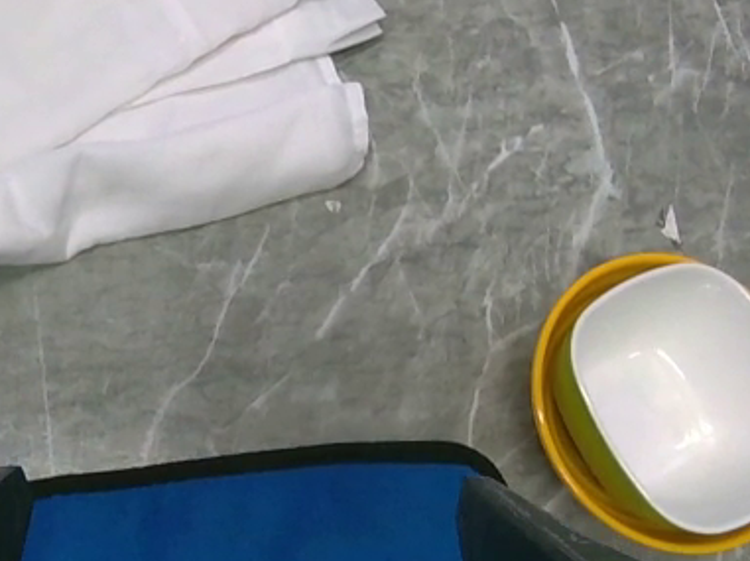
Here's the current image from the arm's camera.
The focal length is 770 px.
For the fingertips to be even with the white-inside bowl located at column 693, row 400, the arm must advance 13.9 cm.
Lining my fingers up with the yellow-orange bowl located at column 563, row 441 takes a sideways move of 12.1 cm to the right.
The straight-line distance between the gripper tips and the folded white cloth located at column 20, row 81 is 27.1 cm.
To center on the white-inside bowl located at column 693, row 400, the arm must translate right.
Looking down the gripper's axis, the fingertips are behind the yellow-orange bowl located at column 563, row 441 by 10.2 cm.
